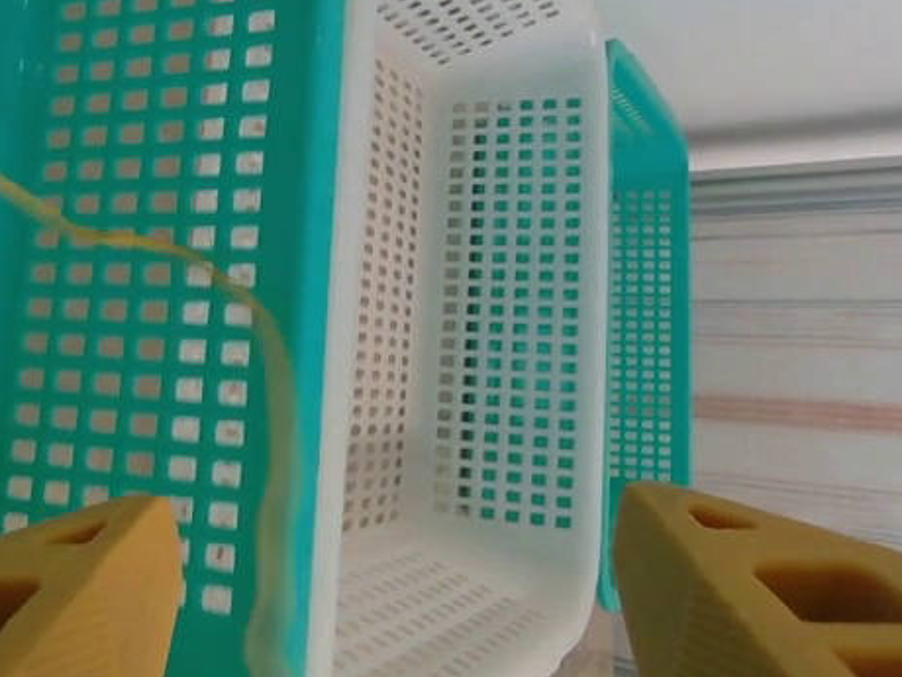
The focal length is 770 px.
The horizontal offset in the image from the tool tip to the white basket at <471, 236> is 50 mm to the right.
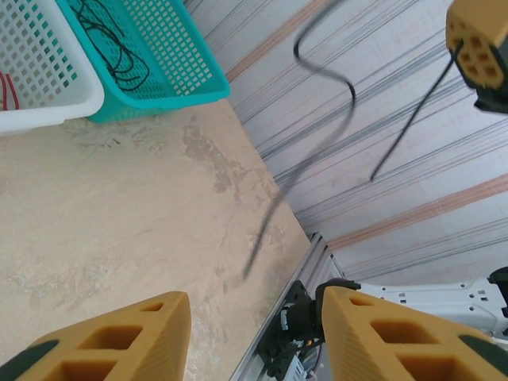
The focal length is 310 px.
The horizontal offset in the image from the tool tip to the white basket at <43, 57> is 233 mm to the left.
